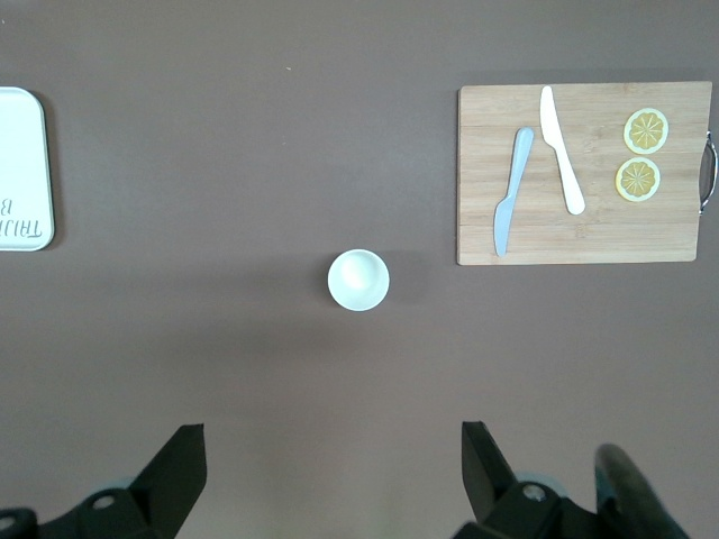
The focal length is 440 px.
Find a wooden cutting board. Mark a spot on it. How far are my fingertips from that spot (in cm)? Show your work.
Where the fingertips would meet: at (333, 429), depth ≈ 16.4 cm
Wooden cutting board: at (594, 236), depth ≈ 60.4 cm
Ahead = object depth - fingertip depth = 60.4 - 16.4 = 44.0 cm
Right of the fingertips ≈ 33.6 cm
Down from the fingertips ≈ -10.9 cm
Total distance = √(ahead² + right² + down²) = √(44.0² + 33.6² + (-10.9)²) = 56.4 cm
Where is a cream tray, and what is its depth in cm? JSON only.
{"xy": [20, 157], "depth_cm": 59.5}
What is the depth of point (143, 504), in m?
0.111
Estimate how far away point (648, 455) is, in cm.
66.0
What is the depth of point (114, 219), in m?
0.612
